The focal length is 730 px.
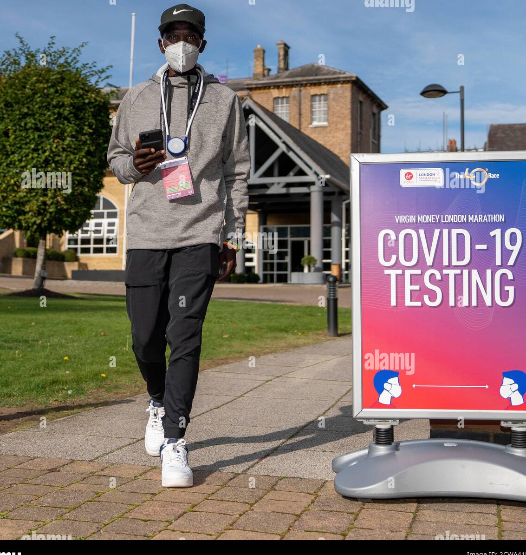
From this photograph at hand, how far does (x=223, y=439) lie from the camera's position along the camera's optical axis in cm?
446

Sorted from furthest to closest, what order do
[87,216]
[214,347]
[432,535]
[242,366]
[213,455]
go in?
1. [87,216]
2. [214,347]
3. [242,366]
4. [213,455]
5. [432,535]

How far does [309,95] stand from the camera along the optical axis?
43.3 metres

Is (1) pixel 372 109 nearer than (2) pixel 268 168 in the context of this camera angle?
No

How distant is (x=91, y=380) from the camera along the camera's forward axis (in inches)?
257

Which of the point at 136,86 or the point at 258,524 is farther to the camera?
the point at 136,86

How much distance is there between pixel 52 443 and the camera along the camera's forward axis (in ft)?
13.8

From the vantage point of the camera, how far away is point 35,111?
1670 cm

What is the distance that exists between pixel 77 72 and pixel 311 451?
15232 millimetres

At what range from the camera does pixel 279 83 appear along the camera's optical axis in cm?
4320

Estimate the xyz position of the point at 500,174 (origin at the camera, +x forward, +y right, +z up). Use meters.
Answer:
(3.33, 1.08, 0.47)

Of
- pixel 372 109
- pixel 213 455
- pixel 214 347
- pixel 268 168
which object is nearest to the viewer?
pixel 213 455

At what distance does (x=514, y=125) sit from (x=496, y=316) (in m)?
40.4

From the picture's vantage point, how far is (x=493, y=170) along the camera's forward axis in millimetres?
3327

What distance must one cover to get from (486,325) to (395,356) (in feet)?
1.42

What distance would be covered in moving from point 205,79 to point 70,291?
19.4 m

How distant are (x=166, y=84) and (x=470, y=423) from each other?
7.82 feet

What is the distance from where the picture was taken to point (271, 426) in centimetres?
489

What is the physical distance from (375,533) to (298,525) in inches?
11.9

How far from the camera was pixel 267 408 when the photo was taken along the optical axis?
549 centimetres

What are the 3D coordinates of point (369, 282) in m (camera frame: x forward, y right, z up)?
(3.41, 0.50, -0.02)

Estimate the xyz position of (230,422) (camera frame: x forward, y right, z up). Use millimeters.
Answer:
(4952, -218, -986)

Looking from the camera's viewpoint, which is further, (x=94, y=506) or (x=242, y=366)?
(x=242, y=366)
